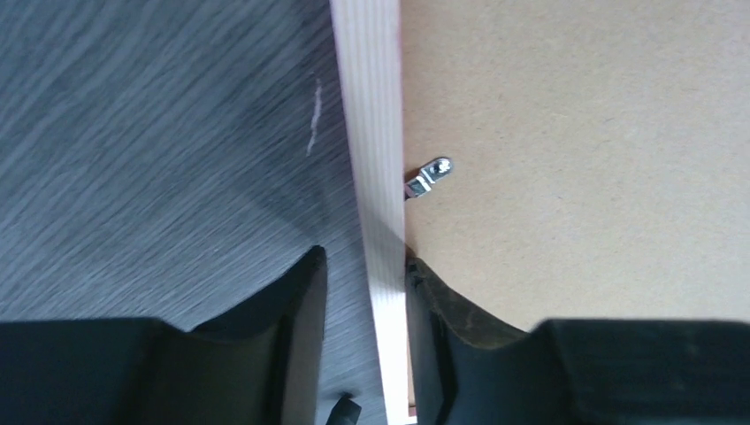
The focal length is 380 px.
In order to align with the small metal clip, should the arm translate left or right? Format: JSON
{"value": "right"}
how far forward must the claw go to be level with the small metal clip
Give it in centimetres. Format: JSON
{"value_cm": 1.1}
